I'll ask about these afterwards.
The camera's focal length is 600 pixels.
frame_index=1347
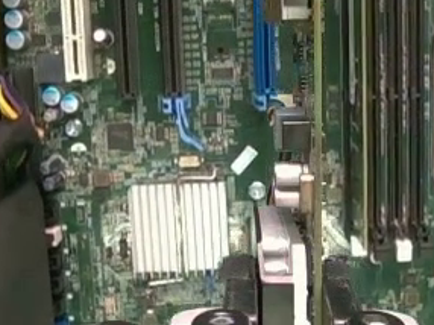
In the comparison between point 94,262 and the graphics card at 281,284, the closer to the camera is the graphics card at 281,284.
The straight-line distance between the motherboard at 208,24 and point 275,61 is 3.4 centimeters.
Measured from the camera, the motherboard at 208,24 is 26.4 centimeters away.
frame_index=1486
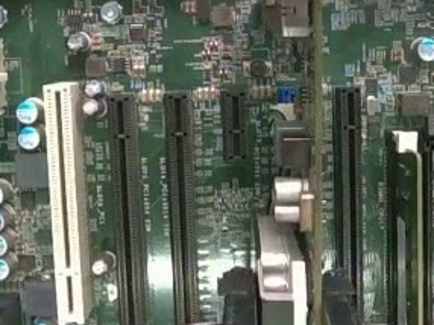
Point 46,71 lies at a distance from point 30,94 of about 1.0 centimeters.
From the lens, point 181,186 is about 22.2 centimeters away.
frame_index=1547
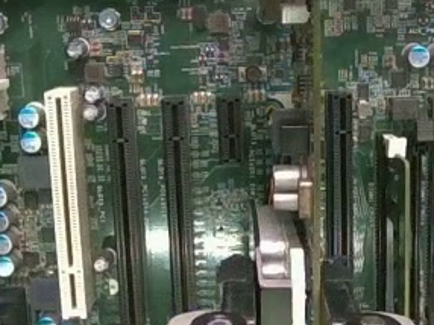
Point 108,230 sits 24.0 centimeters from the camera.
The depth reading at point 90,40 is 22.3 centimeters.
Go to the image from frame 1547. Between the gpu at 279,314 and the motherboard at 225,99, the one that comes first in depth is the gpu.
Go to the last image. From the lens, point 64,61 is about 22.5 centimeters away.
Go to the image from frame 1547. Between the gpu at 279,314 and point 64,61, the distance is 13.4 centimeters.
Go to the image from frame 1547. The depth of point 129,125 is 22.4 centimeters.
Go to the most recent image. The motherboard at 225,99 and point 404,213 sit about 7.6 centimeters from each other.
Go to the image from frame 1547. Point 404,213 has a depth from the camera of 21.4 centimeters.
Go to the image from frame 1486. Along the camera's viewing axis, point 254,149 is 22.3 centimeters out.
